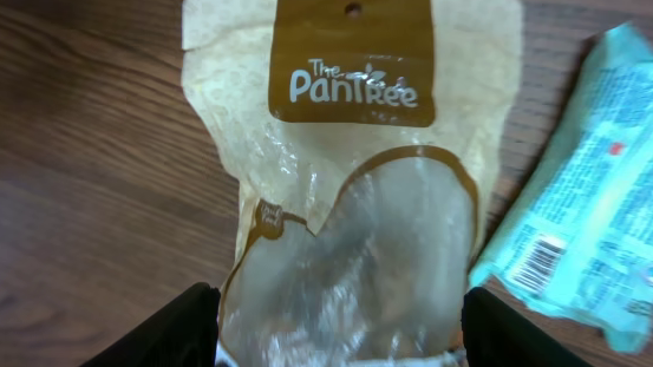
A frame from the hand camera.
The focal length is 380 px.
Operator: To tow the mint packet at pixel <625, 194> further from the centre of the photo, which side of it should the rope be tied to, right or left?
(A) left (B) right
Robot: (B) right
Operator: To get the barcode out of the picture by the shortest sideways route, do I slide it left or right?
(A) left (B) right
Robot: (B) right
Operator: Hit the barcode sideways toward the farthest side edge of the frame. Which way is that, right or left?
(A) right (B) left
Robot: (B) left
